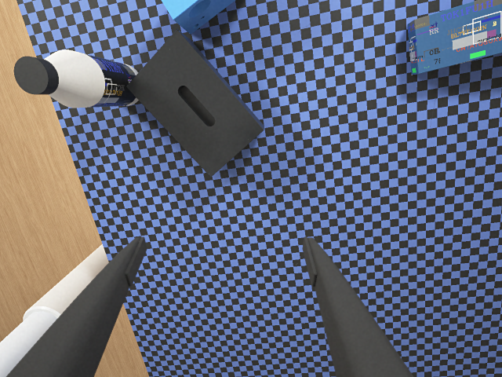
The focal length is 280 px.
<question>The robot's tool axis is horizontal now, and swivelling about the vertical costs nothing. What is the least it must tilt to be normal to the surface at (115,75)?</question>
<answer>0°</answer>
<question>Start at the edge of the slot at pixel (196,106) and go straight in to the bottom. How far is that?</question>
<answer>14mm</answer>
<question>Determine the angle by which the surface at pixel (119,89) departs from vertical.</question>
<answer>0°</answer>
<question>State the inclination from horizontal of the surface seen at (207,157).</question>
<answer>0°</answer>
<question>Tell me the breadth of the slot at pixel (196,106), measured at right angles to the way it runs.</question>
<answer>13mm</answer>
